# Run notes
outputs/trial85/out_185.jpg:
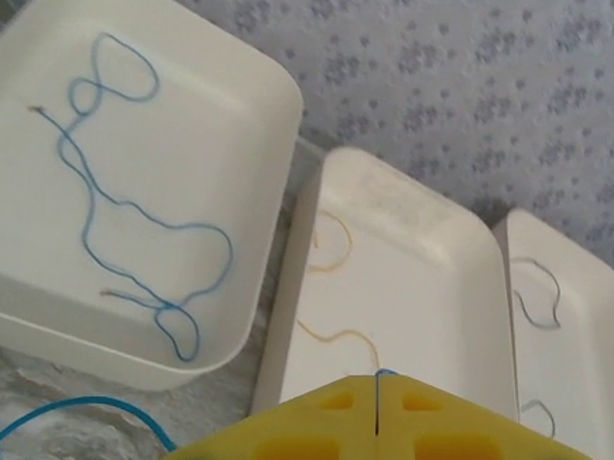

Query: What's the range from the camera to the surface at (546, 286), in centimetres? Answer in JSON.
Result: {"result_cm": 79.4}
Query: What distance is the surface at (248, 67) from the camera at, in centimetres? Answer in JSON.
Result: {"result_cm": 60.2}
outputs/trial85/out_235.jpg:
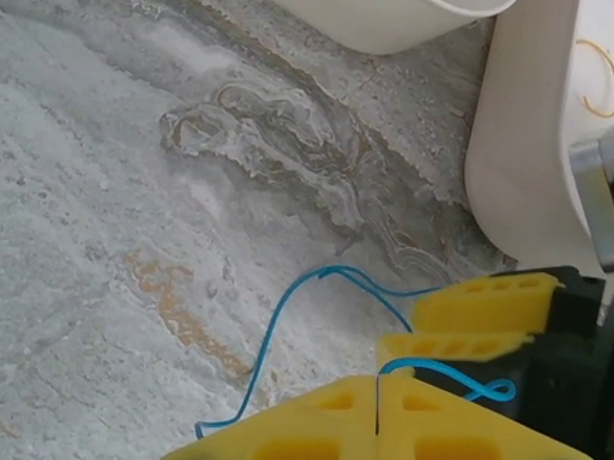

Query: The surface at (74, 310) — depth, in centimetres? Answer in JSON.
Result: {"result_cm": 21.3}
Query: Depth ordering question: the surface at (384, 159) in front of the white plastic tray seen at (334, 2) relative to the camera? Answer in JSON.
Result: {"result": false}
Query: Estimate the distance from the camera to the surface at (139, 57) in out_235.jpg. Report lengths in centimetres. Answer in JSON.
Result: {"result_cm": 23.2}
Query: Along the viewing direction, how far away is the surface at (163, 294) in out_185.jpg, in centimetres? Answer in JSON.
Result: {"result_cm": 48.8}
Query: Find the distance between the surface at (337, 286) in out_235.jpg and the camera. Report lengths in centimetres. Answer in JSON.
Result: {"result_cm": 26.5}
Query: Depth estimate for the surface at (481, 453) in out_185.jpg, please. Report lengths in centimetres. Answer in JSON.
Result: {"result_cm": 6.9}
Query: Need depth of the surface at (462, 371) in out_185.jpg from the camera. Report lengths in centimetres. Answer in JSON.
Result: {"result_cm": 61.1}
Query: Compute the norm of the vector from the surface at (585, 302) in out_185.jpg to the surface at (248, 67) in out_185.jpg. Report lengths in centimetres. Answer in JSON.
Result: {"result_cm": 60.0}
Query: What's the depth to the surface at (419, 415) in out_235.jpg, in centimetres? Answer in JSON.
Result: {"result_cm": 7.5}
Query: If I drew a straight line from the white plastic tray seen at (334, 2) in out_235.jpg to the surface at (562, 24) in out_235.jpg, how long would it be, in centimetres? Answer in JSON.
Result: {"result_cm": 11.8}
